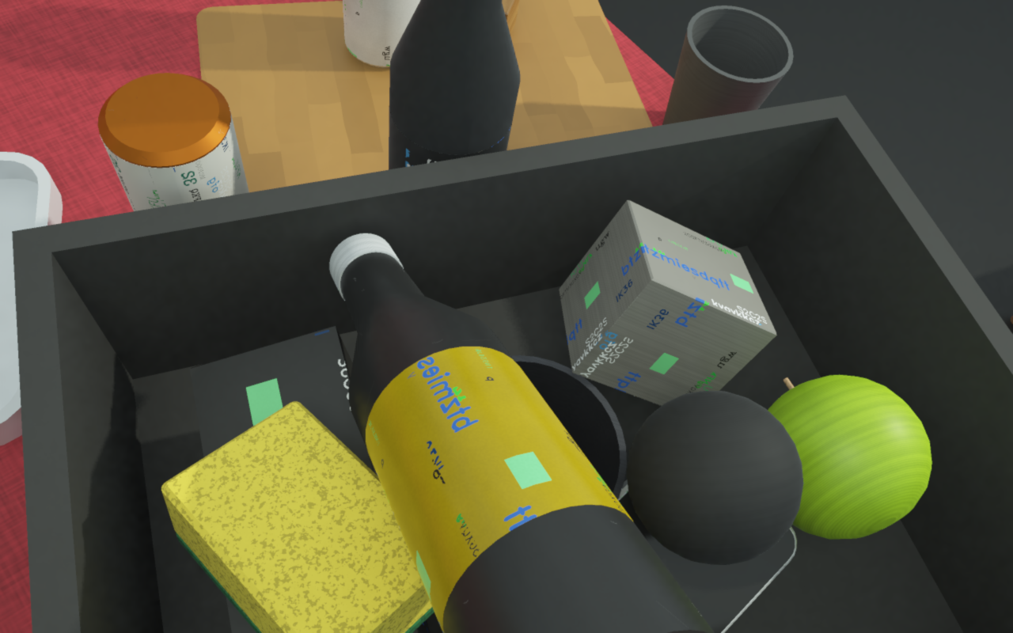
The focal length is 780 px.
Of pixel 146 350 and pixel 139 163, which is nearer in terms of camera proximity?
pixel 139 163

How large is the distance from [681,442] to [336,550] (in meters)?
0.126

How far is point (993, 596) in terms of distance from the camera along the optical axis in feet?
1.239

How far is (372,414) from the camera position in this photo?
0.254 m

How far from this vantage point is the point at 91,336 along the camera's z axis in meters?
0.340

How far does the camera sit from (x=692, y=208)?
1.451ft

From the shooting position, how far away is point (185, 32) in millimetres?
538

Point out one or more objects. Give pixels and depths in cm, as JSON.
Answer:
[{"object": "box", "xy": [661, 309], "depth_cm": 33.4}, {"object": "ball", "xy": [715, 477], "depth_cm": 27.6}]

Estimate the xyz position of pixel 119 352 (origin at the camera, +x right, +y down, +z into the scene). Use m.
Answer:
(-0.188, 0.018, 0.382)

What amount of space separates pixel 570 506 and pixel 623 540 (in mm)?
15

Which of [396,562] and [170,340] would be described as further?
[170,340]

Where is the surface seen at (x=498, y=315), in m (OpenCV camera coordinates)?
(-0.005, -0.001, 0.457)

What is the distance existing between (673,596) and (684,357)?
17.9cm

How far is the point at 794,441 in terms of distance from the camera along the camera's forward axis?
1.075 ft

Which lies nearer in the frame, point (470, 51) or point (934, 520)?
point (470, 51)

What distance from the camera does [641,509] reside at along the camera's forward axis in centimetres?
29.7

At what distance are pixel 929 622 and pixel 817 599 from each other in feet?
0.195

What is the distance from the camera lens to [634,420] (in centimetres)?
43.5
